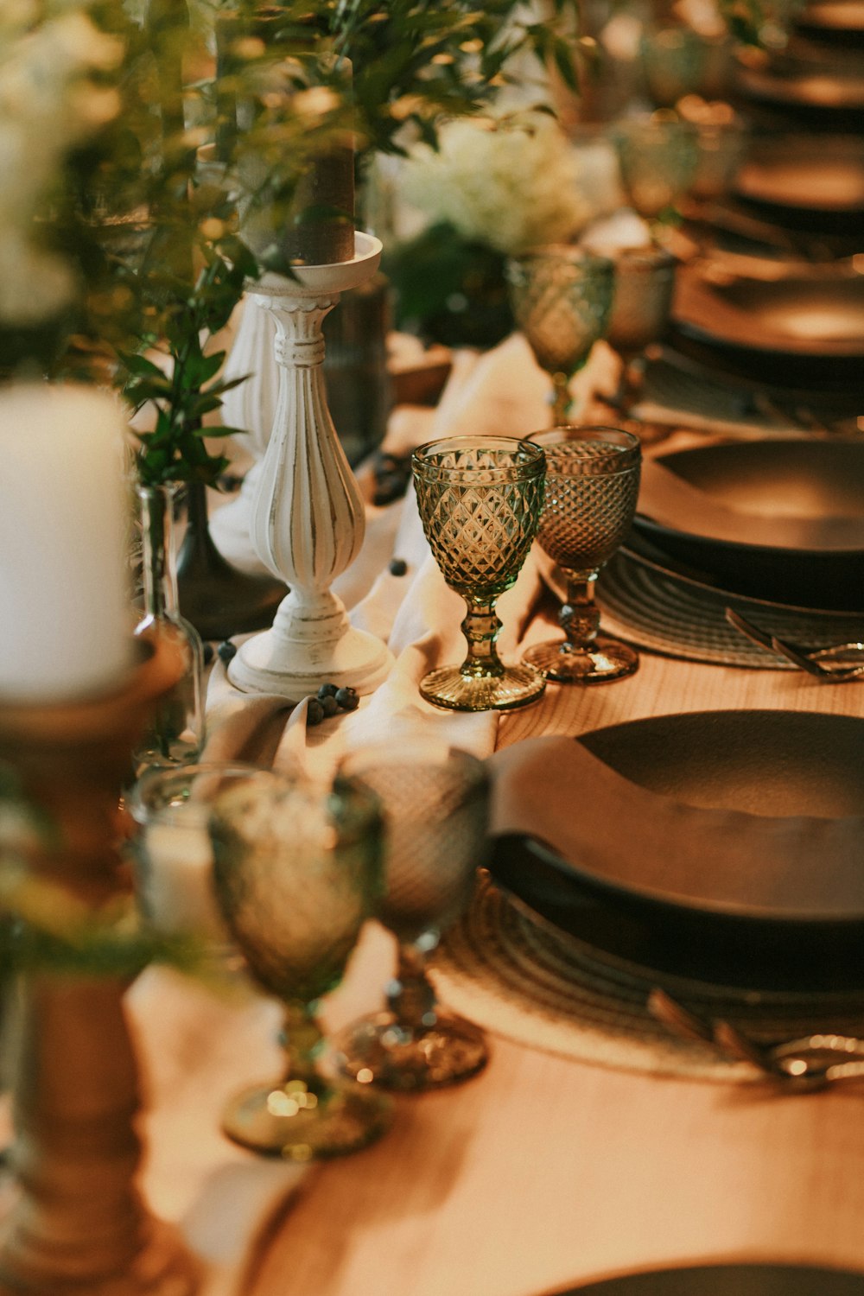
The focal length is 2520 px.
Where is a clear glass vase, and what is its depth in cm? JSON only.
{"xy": [168, 621], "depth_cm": 133.0}
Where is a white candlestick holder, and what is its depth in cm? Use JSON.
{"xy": [310, 502], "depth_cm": 148.4}
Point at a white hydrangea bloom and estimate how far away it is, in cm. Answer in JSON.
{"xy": [500, 181], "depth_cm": 209.6}
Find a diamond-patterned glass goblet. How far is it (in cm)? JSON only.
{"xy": [298, 946], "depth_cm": 106.3}
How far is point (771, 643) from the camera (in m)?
1.529
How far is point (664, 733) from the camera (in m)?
1.364
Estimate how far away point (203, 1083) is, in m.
1.135
